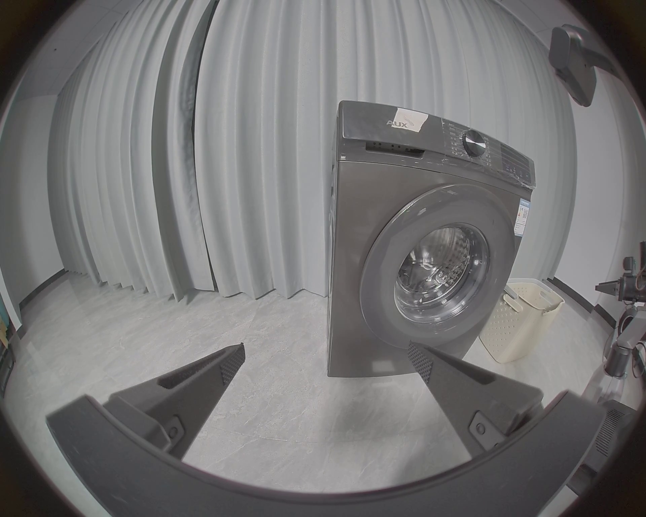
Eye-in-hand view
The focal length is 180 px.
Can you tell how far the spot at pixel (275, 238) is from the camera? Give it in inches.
36.0 inches
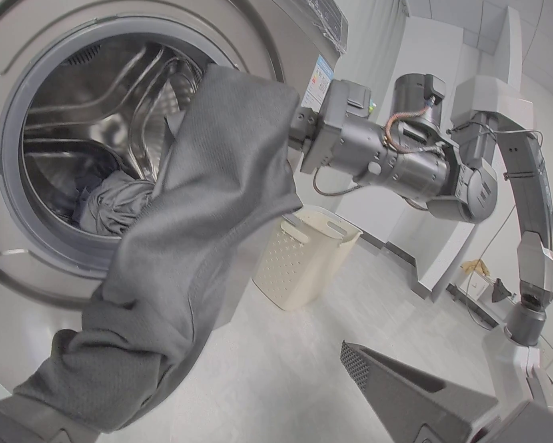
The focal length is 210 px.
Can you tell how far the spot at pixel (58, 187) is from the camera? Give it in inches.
12.2 inches
